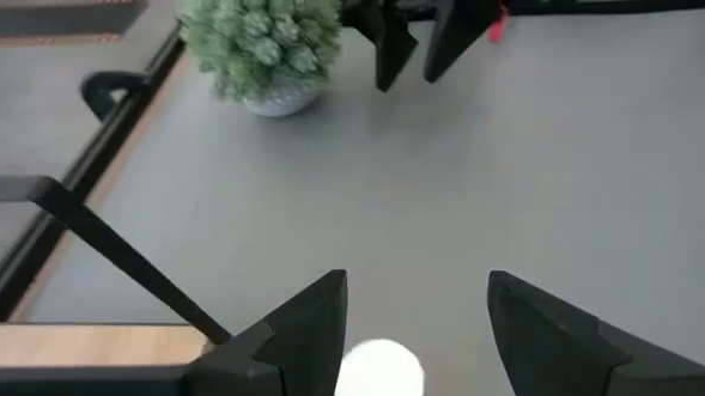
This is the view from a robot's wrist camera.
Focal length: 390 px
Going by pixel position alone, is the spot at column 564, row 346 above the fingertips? no
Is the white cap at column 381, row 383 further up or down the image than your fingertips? down
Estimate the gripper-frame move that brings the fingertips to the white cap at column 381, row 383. left 1.2 cm, down 8.7 cm, forward 5.7 cm
